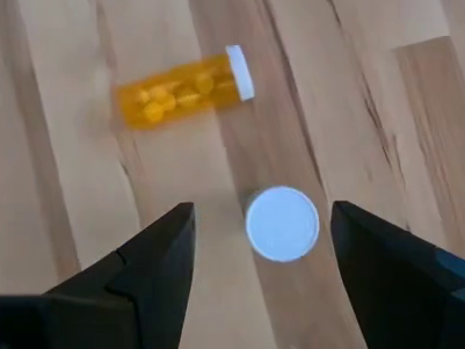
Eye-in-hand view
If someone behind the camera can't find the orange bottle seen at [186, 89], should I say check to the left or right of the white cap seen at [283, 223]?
left
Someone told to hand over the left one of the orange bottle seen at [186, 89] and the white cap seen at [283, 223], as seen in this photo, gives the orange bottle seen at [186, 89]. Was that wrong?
no
